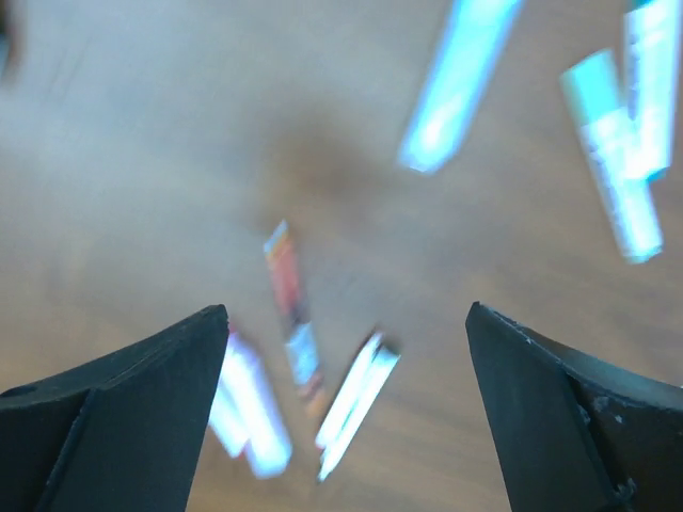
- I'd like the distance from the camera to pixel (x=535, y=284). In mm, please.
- It's roughly 258 millimeters from the lens.
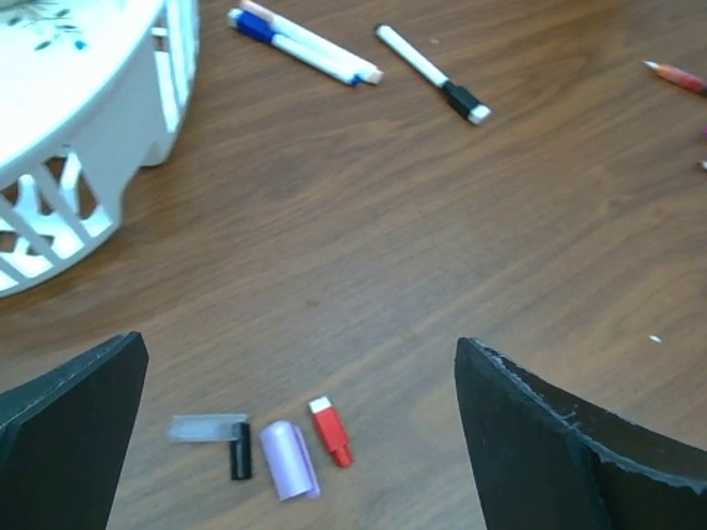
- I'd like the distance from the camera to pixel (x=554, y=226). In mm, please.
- It's roughly 404 millimeters from the lens.
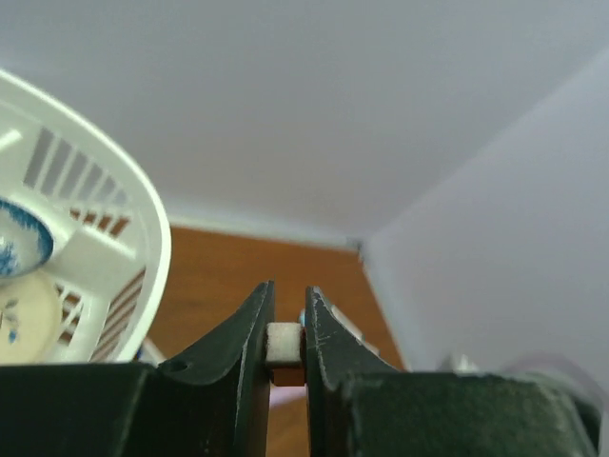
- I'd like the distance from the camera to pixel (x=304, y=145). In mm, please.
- It's roughly 618 millimeters from the lens.
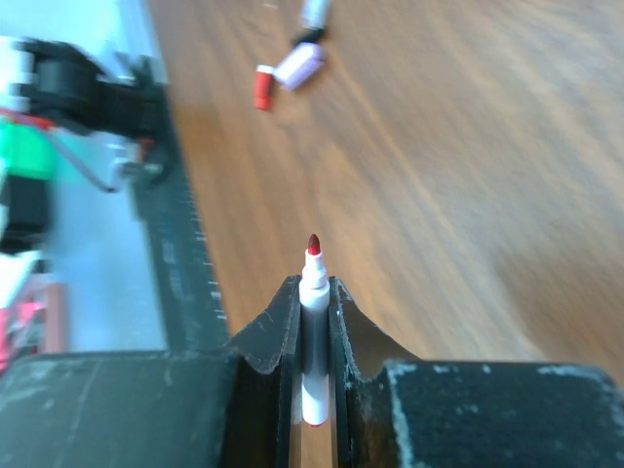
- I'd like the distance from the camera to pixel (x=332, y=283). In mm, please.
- It's roughly 133 millimeters from the lens.
